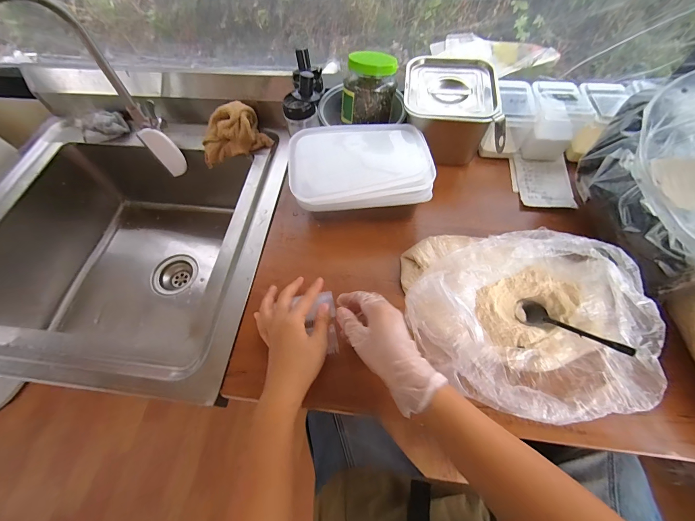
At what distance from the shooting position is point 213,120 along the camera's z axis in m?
0.627

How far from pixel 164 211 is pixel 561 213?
3.074 ft

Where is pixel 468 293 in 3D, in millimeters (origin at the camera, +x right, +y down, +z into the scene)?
(150, 41, 378)

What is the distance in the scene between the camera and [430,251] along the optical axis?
0.467 meters

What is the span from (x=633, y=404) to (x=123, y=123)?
101.4 cm

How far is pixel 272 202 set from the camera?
1.866 feet

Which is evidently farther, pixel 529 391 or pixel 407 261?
pixel 407 261

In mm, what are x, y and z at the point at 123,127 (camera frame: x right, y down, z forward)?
(-510, -302, 691)

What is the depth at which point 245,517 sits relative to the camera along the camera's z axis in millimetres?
281

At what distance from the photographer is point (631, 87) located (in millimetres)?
577

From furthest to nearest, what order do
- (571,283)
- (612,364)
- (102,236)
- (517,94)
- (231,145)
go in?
(102,236) → (231,145) → (517,94) → (571,283) → (612,364)

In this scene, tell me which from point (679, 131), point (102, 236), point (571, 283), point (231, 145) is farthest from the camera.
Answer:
point (102, 236)

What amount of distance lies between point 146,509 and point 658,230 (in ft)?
5.261

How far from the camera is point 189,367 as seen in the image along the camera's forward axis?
1.398 feet

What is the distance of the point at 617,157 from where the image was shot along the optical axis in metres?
0.429

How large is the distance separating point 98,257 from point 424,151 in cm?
84.2

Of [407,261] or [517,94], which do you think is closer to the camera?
[407,261]

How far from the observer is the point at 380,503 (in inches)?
17.77

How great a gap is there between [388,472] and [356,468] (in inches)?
2.13

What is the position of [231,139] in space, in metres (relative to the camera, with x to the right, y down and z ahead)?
(-0.238, -0.249, 0.625)

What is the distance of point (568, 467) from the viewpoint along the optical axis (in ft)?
1.860

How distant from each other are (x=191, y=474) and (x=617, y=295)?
4.651ft
